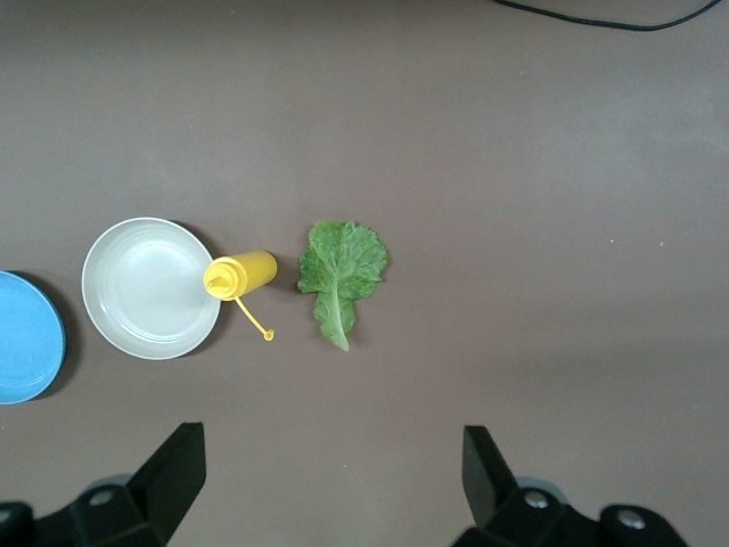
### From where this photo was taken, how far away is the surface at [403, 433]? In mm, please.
632 millimetres.

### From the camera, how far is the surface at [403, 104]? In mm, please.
573 millimetres.

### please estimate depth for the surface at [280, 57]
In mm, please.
575 millimetres.

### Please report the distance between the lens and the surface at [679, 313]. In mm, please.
585 millimetres.

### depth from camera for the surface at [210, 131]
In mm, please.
593 millimetres.

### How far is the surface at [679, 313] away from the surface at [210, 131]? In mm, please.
677 millimetres.

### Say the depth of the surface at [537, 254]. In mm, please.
587 millimetres.

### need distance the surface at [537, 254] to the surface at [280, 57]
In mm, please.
427 millimetres.

